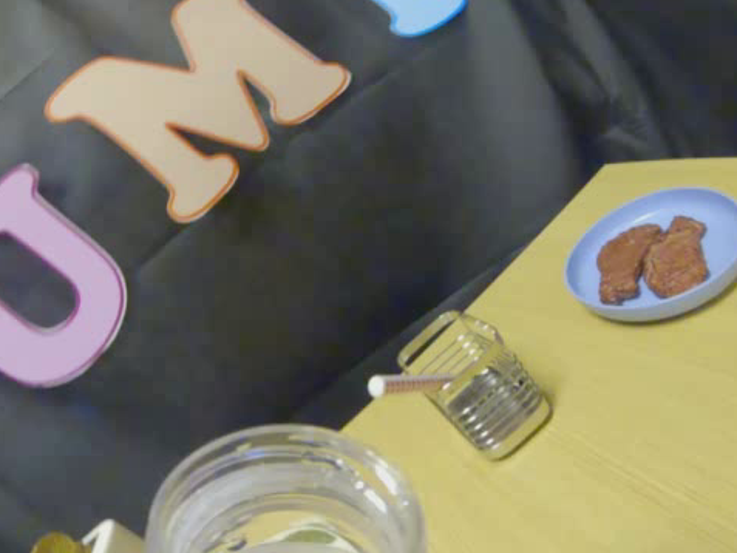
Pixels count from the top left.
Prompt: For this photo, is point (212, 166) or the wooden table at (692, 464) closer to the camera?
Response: The wooden table at (692, 464).

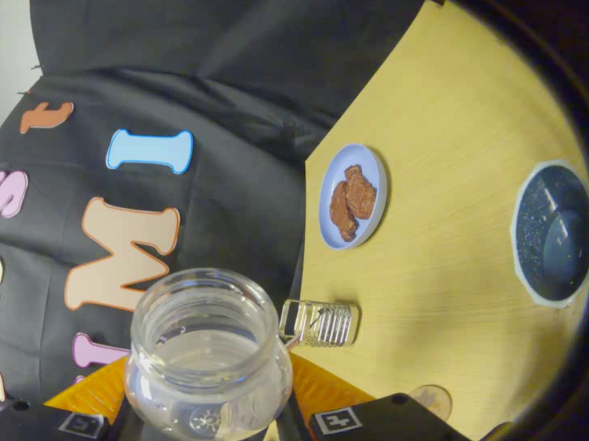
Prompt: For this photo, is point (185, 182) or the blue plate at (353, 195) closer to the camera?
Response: The blue plate at (353, 195).

